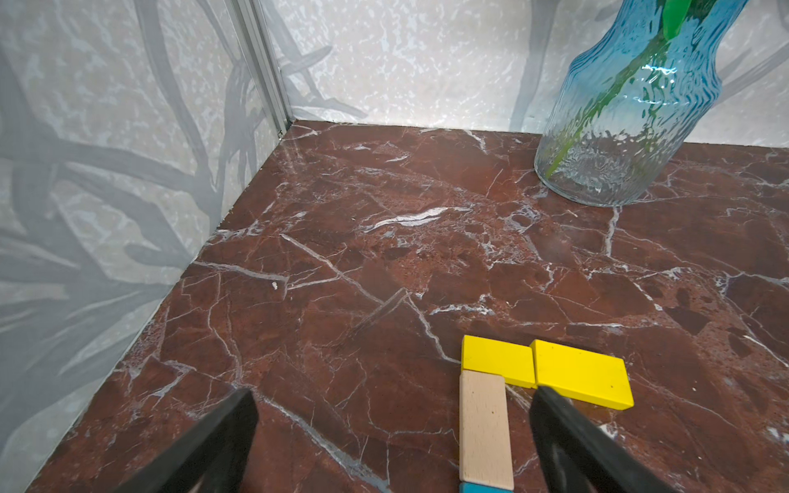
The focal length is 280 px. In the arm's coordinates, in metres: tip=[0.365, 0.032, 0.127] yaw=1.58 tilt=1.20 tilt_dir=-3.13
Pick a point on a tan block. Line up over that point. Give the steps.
Tan block: at (484, 426)
Where the gripper would land: (397, 452)
Offset right in the image: about 0.055 m
Offset up in the image: about 0.010 m
Image right, in the arm's axes = (cos(yaw), sin(yaw)) = (cos(1.58), sin(1.58)) = (-0.009, 1.000)
Image up, in the arm's axes = (-sin(yaw), cos(yaw)) = (-1.000, -0.009)
Move = offset right * image right + offset up * image up = 0.055 * (-0.009, 1.000) + 0.010 * (-1.000, -0.009) = (-0.010, 0.055) m
Goal = tip + move = (0.365, 0.032) + (-0.010, 0.055) = (0.355, 0.087) m
Length of the move = sqrt((-0.010)^2 + 0.055^2) = 0.056 m
Lined up already (within 0.02 m)? 0.056 >= 0.02, so no
